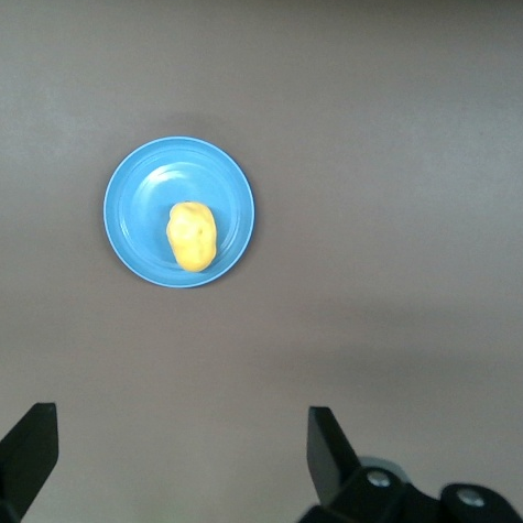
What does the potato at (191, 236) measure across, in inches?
2.4 in

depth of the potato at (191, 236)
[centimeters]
53.6 cm

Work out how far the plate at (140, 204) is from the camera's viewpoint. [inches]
22.9 in

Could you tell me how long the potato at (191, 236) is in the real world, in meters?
0.089 m

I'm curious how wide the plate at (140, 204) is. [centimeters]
20.2 cm

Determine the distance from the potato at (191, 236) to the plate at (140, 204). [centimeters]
9.7 cm

